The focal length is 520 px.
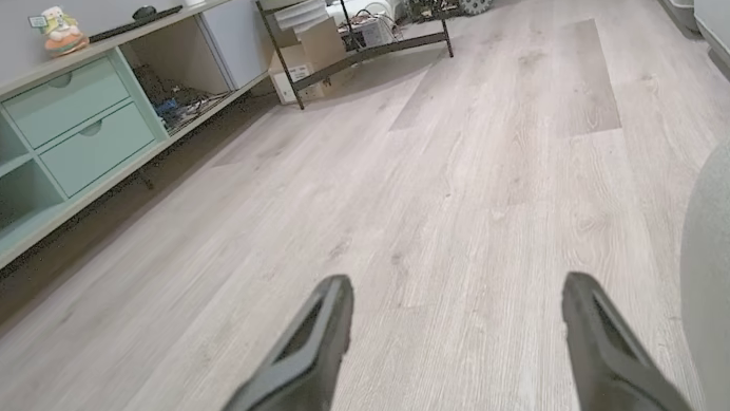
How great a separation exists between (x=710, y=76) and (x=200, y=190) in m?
1.653

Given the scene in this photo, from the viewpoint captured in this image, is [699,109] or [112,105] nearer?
[699,109]

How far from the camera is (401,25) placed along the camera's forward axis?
11.499 feet

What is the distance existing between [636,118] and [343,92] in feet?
4.844

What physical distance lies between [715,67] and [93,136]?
72.85 inches

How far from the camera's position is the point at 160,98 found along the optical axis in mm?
2337

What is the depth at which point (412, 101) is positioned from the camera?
2029 millimetres

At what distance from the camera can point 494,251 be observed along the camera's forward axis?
1005mm

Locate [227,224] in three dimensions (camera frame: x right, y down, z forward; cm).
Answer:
(-38.3, 5.6, 159.3)

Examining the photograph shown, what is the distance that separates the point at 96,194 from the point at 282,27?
112.5 centimetres

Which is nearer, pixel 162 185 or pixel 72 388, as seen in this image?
pixel 72 388

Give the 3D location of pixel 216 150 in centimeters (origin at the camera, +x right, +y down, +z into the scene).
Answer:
(-60.2, -22.6, 232.7)

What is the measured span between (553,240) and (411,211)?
0.391 metres

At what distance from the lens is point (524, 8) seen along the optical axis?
2826 mm

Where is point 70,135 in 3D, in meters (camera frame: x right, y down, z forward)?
(-0.833, -0.199, 1.662)

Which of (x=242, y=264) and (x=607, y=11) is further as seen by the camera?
(x=607, y=11)

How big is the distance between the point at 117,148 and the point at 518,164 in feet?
4.142

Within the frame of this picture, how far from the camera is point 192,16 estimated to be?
224.4 cm

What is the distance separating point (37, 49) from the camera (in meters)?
2.119

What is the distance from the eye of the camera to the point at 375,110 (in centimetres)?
208.5

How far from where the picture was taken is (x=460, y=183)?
4.302ft

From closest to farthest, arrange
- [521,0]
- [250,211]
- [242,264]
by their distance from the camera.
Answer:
[242,264]
[250,211]
[521,0]

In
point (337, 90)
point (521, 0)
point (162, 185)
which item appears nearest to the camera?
point (162, 185)
